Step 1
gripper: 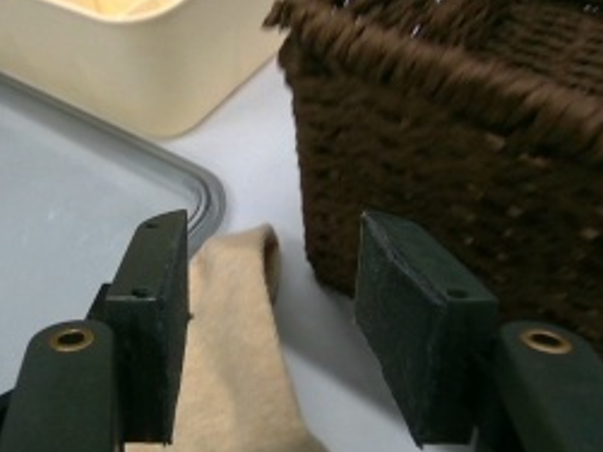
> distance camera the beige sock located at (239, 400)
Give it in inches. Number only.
6.8
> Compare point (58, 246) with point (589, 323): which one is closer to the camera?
point (589, 323)
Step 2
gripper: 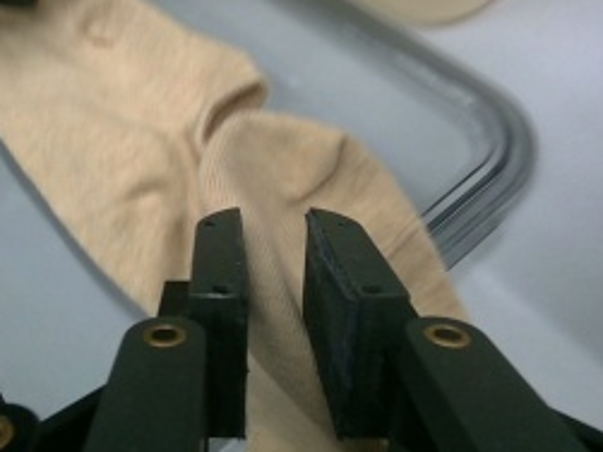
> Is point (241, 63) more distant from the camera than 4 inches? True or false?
true
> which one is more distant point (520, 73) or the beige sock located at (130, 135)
point (520, 73)
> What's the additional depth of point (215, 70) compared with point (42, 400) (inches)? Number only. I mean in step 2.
1.4
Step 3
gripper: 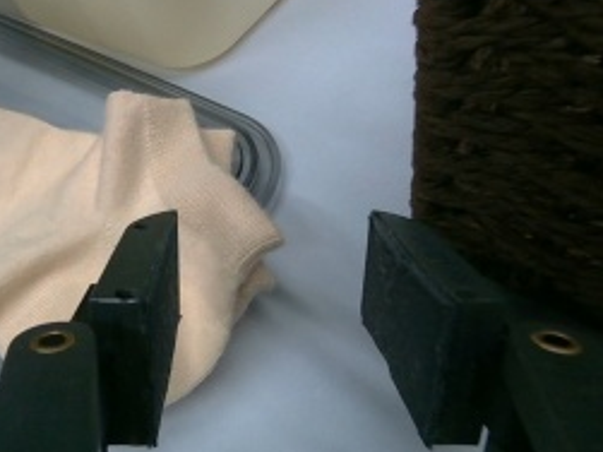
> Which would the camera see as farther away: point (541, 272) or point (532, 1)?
point (541, 272)
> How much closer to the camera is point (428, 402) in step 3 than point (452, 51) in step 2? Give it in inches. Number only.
4.5
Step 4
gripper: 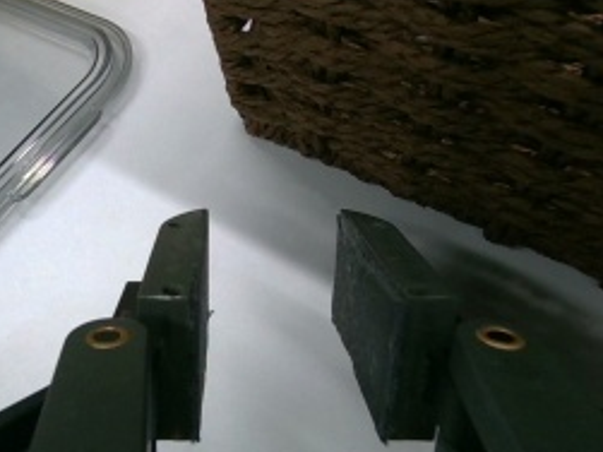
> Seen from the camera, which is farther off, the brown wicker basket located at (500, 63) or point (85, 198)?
point (85, 198)
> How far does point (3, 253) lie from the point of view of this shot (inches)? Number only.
5.7
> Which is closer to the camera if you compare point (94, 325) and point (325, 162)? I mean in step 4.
point (94, 325)
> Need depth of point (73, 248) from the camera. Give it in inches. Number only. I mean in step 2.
6.3
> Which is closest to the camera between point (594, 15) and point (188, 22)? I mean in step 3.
point (594, 15)
